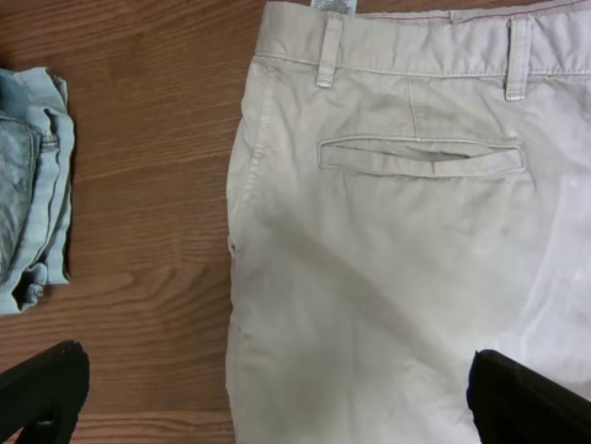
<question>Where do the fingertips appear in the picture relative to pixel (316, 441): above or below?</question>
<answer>The fingertips appear above pixel (316, 441) in the picture.</answer>
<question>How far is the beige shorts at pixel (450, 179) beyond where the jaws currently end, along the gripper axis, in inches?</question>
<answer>Looks like 8.7in.</answer>
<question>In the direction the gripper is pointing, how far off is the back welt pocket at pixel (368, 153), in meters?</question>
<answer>Approx. 0.240m.</answer>
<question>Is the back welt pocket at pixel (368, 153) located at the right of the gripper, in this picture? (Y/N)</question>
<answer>Y</answer>
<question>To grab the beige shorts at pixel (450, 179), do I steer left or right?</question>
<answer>For the beige shorts at pixel (450, 179), it's right.</answer>
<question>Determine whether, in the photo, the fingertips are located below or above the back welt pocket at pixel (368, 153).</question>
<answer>The fingertips appear below the back welt pocket at pixel (368, 153) in the photo.</answer>
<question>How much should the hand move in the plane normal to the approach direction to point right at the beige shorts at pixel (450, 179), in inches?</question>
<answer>The gripper should go 5.1in to the right and 1.3in down.</answer>
